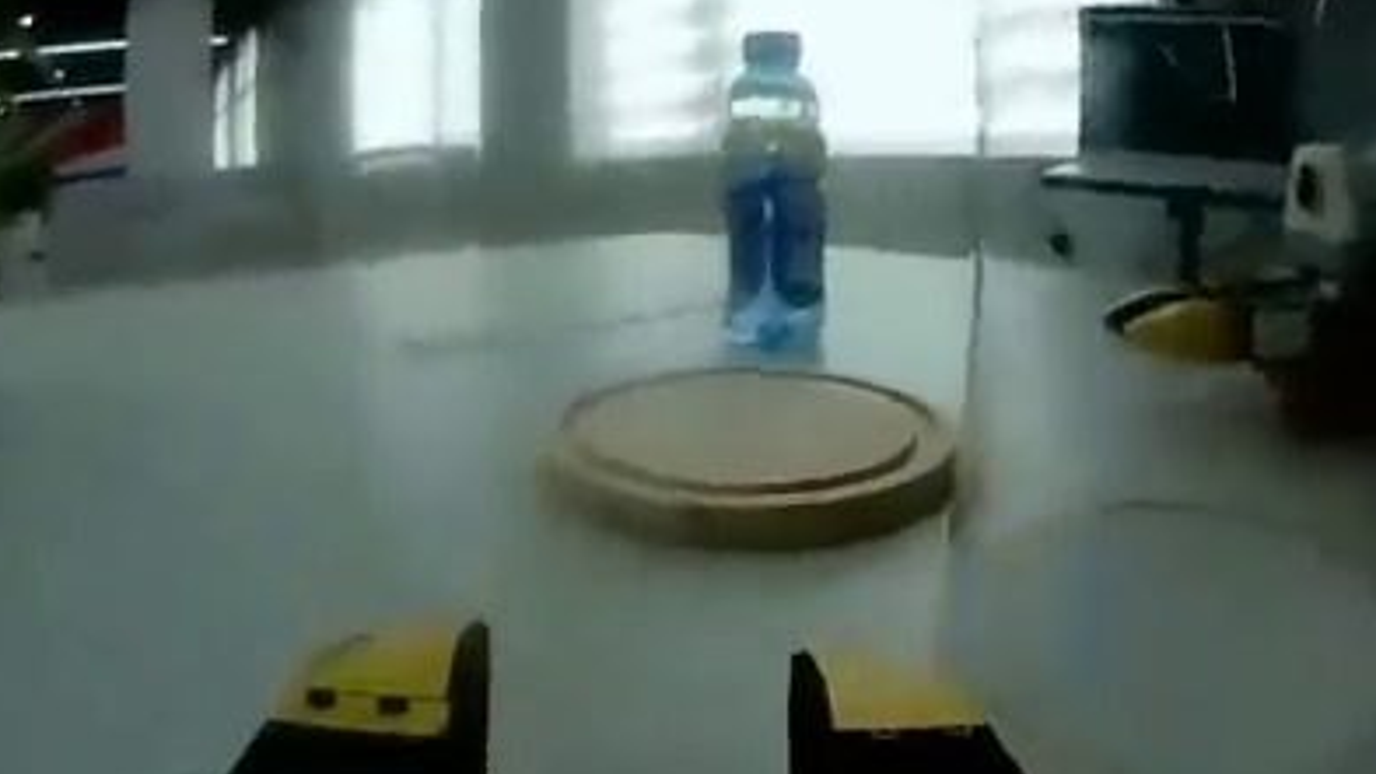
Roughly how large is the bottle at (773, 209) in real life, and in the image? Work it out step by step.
Real size ≈ 21.6 cm
Edges: (773, 33), (773, 348)
Apparent size = 348 - 33 = 315 px
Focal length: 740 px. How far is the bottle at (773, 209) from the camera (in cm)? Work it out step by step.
Distance from the camera = focal length * real size / apparent size = 740 * 21.6 / 315 = 50.7 cm
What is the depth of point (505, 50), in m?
2.732
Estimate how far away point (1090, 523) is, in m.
0.237
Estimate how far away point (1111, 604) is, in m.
0.183
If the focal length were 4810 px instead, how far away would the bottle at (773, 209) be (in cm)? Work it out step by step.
Distance from the camera = focal length * real size / apparent size = 4810 * 21.6 / 315 = 329.8 cm
